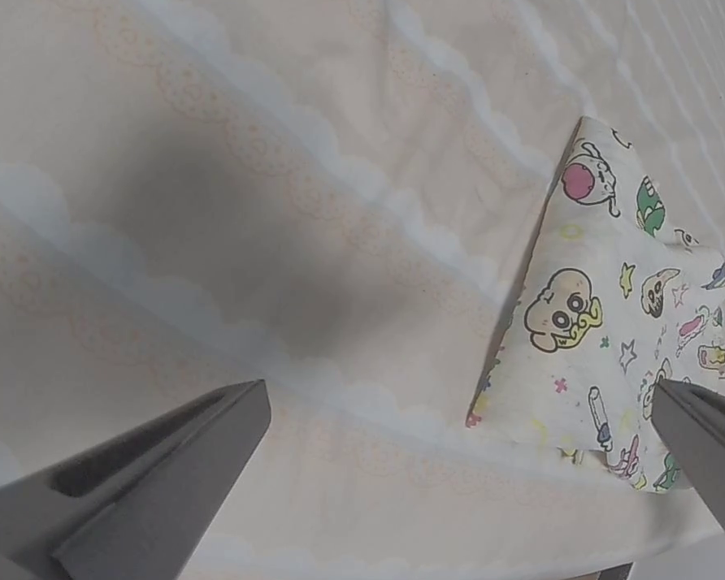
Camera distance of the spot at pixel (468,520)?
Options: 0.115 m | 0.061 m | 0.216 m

0.216 m

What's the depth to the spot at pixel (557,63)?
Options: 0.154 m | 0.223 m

0.223 m

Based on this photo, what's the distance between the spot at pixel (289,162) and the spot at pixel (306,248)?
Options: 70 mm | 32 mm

32 mm

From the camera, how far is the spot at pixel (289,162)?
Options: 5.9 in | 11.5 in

5.9 in

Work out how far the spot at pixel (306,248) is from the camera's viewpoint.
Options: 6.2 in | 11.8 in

6.2 in

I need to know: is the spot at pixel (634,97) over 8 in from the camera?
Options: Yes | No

Yes

